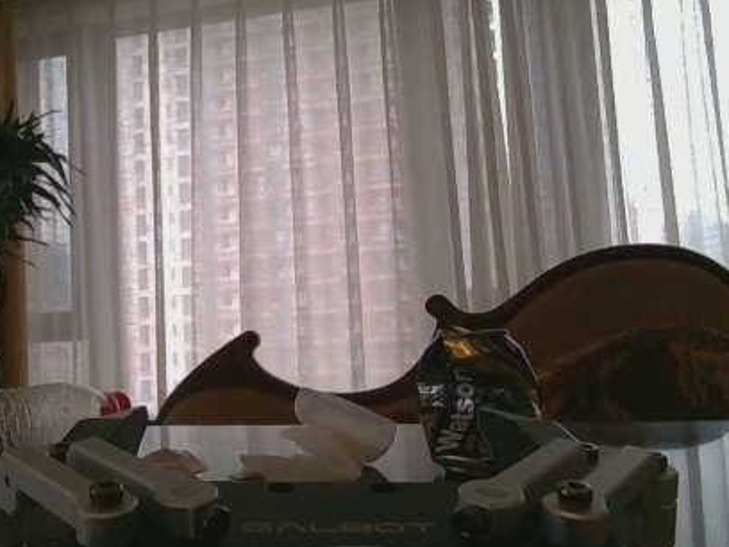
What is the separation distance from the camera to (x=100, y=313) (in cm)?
273.3

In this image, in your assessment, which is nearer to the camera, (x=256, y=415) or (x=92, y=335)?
(x=256, y=415)

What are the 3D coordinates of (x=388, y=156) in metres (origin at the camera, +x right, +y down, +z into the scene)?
(0.086, -0.439, 2.640)

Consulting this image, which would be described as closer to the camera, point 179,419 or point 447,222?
point 179,419

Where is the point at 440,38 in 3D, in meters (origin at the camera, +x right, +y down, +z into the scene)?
(0.281, -0.884, 2.656)

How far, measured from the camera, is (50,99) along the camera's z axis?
283.9 centimetres

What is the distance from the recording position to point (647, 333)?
1.67 metres

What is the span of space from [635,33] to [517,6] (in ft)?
1.39

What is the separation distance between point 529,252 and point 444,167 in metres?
0.43

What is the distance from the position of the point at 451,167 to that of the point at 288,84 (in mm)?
705

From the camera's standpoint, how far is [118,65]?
9.194 feet

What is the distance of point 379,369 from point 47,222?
1494 mm

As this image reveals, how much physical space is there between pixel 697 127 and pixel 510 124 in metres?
0.62

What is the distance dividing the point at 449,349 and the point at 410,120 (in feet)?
7.29

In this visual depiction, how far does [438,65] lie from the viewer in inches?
104.30

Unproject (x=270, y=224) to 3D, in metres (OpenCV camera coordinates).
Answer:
(-0.362, -0.190, 2.671)

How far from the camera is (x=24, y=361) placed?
2709 millimetres

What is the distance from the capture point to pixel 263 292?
2654 millimetres

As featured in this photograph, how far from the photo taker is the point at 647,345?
1650 mm

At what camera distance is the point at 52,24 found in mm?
2860

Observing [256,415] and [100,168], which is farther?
[100,168]
